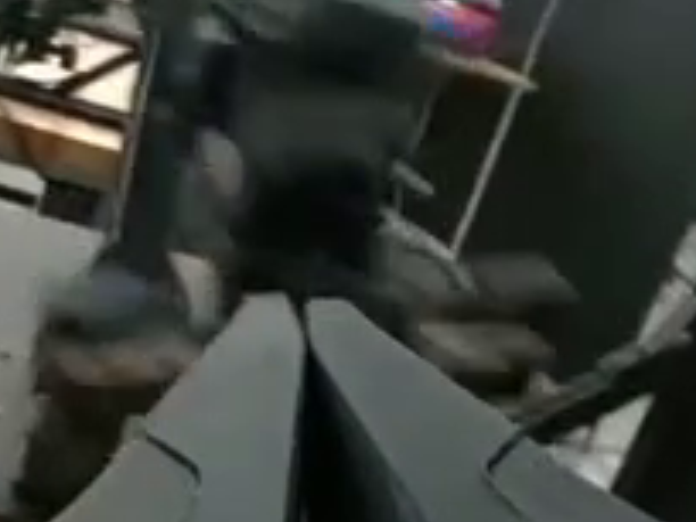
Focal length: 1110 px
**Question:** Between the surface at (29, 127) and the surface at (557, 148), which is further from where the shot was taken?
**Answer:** The surface at (557, 148).

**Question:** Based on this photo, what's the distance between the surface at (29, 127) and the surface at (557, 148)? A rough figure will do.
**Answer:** 9 ft.

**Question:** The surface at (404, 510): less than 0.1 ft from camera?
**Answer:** No.

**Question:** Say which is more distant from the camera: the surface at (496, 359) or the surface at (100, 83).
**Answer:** The surface at (100, 83).

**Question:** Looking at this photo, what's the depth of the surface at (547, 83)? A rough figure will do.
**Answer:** 14 ft.

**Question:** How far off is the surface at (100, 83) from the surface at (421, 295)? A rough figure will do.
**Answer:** 5 ft.

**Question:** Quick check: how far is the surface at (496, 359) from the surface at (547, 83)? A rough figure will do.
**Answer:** 13 ft.

